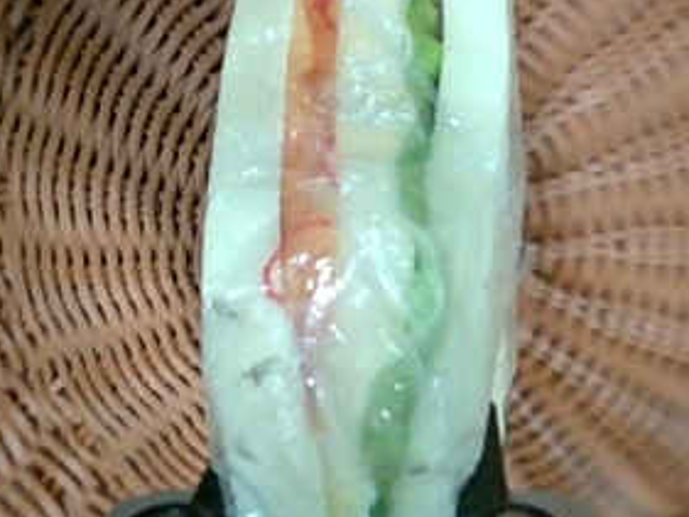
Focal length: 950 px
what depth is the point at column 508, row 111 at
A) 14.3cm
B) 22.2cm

A)

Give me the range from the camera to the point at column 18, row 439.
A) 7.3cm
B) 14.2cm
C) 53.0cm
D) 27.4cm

D)

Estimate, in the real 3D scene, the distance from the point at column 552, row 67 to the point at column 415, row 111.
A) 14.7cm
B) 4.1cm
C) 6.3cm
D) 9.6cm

D)

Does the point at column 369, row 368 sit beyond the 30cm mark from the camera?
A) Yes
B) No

B)

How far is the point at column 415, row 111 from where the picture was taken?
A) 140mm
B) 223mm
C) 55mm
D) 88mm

A)

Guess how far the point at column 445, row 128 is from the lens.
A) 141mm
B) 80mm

A)

